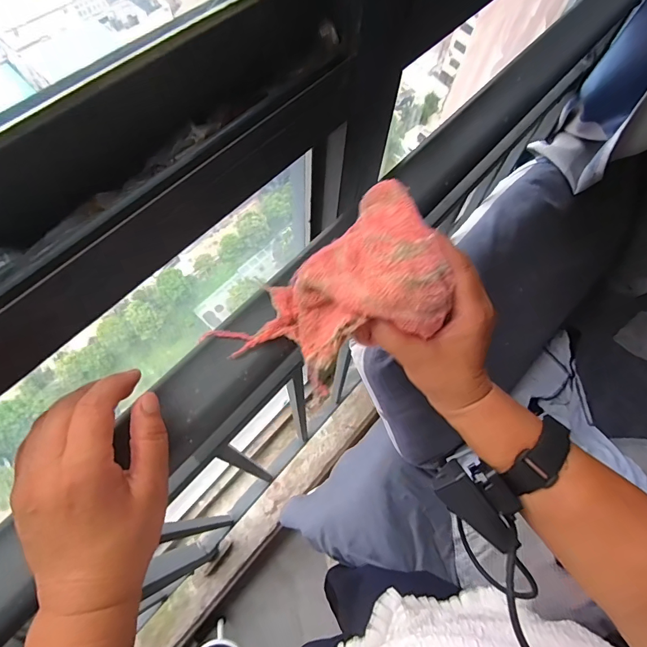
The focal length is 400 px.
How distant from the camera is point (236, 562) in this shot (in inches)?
41.02

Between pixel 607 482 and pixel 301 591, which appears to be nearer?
pixel 607 482

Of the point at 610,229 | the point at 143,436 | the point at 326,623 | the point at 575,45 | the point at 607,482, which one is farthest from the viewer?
the point at 326,623

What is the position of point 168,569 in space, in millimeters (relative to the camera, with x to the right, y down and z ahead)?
(-327, 518, 847)

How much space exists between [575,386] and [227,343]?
0.920m

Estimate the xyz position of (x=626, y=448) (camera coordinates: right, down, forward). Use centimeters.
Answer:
(62.1, 25.6, 82.3)

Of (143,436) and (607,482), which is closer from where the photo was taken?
(143,436)

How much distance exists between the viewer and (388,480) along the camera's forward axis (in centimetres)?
80.1

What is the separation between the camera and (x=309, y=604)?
1092 mm

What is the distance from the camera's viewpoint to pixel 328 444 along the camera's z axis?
1172mm

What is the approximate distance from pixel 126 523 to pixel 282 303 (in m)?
0.174

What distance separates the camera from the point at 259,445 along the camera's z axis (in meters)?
1.110

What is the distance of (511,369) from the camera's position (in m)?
0.890

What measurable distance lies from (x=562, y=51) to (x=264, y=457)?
3.497 ft

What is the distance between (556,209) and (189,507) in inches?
42.35

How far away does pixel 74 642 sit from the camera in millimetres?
207

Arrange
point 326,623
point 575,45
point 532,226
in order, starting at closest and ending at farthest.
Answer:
point 575,45 < point 532,226 < point 326,623

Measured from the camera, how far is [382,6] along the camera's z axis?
0.298 meters

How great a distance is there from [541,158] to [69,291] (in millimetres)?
861

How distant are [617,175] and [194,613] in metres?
1.470

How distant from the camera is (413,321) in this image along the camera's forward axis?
0.877 feet

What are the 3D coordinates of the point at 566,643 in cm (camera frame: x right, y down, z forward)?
(17.9, 23.6, 29.6)
